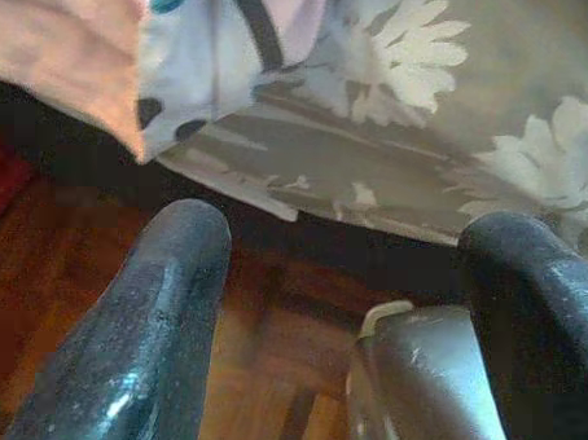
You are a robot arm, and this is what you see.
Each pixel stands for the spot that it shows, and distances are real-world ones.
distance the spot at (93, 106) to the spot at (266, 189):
14.6 cm
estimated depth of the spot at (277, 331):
58.0 cm
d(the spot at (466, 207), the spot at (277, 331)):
31.5 cm
